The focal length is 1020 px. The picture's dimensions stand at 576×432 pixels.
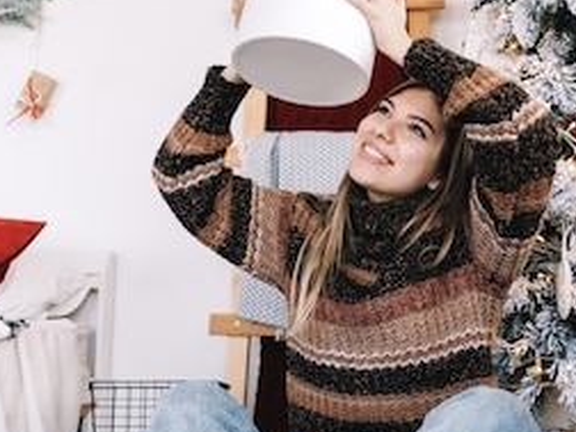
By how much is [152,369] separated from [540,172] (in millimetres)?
1547

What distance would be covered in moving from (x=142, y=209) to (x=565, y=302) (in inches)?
49.5

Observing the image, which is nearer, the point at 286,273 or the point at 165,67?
the point at 286,273

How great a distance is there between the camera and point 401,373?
1.27m

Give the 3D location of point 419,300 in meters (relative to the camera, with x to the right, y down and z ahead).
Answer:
(0.17, 0.11, 1.30)

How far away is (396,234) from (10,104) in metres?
1.68

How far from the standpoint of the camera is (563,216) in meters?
1.71

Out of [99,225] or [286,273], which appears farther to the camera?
[99,225]

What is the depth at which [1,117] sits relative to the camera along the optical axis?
8.98ft

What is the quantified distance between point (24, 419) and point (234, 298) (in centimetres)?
53

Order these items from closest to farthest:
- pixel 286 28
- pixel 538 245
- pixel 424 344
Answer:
pixel 286 28 < pixel 424 344 < pixel 538 245

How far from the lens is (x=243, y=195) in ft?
4.66

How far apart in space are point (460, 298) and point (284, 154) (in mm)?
1013

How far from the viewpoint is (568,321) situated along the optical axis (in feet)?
5.82

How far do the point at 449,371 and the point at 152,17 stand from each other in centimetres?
167

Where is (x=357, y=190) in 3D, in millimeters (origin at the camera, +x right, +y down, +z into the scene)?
(95, -34, 1379)

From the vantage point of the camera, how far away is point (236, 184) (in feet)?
4.69

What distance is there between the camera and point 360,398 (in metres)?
1.29

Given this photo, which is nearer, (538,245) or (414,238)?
(414,238)

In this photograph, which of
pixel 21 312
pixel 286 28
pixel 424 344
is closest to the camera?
pixel 286 28

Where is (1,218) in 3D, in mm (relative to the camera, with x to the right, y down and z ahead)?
(-705, 4, 2577)

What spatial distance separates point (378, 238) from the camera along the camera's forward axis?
135cm

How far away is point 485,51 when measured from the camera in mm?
2171
